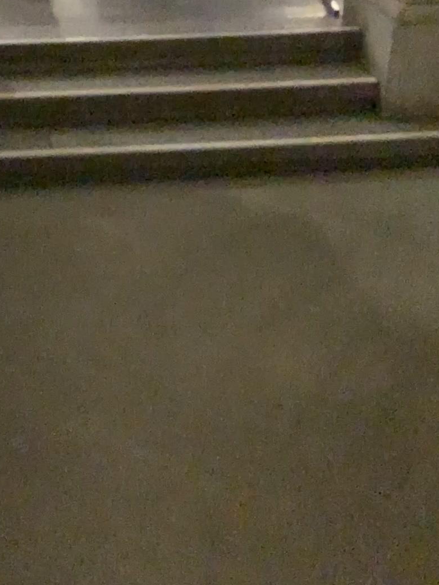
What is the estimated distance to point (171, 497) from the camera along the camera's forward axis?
2.11m

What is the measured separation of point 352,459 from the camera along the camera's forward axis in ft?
7.36

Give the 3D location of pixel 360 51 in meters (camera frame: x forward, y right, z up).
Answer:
(4.03, 0.64, 1.08)

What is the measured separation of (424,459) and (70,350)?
1001 millimetres

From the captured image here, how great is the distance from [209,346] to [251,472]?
0.53 meters

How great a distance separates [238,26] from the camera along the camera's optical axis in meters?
4.18

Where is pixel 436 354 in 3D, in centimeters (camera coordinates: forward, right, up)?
(262, 61, -17)

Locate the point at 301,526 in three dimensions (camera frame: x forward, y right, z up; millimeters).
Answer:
(2056, 178, -510)

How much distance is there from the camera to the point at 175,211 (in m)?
3.37

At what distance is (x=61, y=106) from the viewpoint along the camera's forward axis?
374 centimetres

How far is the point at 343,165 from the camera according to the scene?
376cm

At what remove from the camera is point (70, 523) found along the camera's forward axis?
2035 millimetres

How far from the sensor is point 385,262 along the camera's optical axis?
3079 mm

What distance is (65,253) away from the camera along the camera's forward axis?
306 cm
